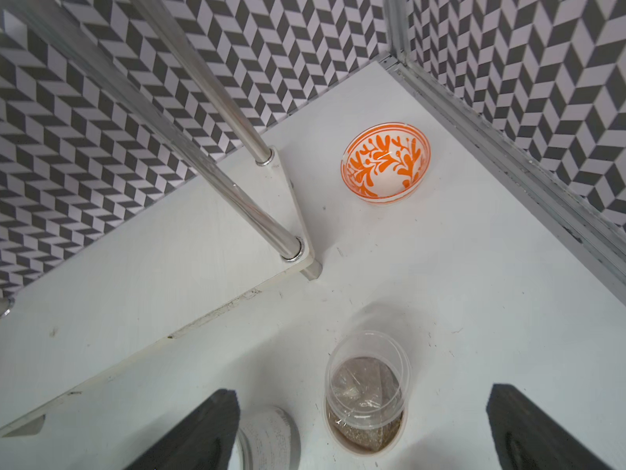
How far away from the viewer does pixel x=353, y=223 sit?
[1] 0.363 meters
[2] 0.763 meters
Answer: [1] 0.363 meters
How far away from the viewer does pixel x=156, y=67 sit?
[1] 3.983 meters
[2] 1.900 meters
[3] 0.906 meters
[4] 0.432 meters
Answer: [4] 0.432 meters
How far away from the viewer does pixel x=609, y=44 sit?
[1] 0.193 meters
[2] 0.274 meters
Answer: [1] 0.193 meters
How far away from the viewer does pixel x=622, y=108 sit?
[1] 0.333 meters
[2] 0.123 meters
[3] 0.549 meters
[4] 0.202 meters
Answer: [4] 0.202 meters
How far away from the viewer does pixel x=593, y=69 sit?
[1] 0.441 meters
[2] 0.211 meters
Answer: [2] 0.211 meters
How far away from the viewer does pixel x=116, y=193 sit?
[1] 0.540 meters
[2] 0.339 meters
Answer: [1] 0.540 meters
